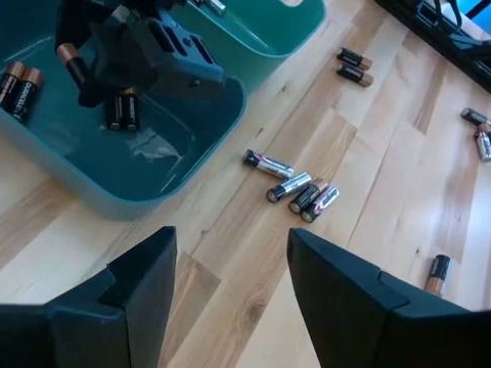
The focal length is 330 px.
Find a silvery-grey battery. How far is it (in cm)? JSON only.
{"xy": [298, 183], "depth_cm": 32.0}
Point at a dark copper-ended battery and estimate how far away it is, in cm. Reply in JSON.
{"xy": [32, 78], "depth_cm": 27.1}
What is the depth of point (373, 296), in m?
0.063
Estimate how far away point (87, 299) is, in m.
0.062
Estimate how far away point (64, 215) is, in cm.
24.9
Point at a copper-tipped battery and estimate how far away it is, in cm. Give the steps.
Location: (348, 56)
Opposite edges: (338, 52), (370, 67)
Span in the image = √((370 - 338)² + (67 - 52)²) = 35 px
Physical span ≈ 4.9 cm
Depth = focal length × physical span / span in the image = 330 × 4.9 / 35 = 46.2 cm
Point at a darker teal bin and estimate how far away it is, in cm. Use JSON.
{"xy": [125, 169], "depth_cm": 27.7}
